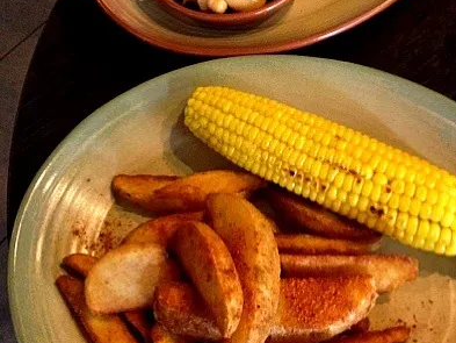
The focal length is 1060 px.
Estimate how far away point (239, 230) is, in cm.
49.4
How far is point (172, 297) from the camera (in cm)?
48.0
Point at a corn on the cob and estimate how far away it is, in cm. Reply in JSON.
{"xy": [355, 177], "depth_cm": 52.3}
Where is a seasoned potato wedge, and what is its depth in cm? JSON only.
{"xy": [291, 316], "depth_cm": 48.2}
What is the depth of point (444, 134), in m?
0.550
